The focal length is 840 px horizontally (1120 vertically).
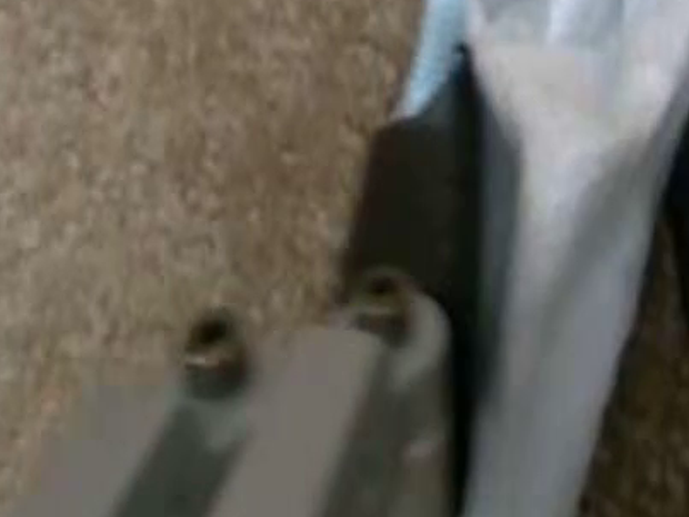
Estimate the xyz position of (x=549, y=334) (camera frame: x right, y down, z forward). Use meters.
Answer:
(0.025, 0.007, 0.100)

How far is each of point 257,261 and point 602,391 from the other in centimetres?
5.6

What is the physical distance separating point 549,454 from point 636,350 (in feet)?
0.087

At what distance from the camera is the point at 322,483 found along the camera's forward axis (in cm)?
6.4

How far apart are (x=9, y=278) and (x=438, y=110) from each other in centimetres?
7.7

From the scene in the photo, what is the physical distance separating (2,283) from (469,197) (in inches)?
3.25

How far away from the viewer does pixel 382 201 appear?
94mm

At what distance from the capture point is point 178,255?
5.38 inches

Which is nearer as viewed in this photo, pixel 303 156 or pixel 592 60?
pixel 592 60

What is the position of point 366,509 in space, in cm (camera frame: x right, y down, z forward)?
(0.2, 1.6, 7.4)

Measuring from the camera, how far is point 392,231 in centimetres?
9.0

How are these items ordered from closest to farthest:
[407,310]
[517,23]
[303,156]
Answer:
1. [407,310]
2. [517,23]
3. [303,156]

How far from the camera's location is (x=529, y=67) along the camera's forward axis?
10.2 centimetres

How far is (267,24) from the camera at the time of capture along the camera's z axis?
13.7cm

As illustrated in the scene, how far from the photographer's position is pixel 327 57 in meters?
0.134

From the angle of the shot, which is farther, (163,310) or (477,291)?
(163,310)

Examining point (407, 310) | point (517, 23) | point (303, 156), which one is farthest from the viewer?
point (303, 156)

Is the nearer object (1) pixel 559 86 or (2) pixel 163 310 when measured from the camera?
(1) pixel 559 86

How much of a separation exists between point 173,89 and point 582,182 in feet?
0.236

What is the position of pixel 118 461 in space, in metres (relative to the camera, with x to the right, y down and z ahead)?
(-0.018, 0.012, 0.074)

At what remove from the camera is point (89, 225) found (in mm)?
141

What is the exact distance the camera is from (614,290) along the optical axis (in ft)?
0.329

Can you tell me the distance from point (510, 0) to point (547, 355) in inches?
1.40
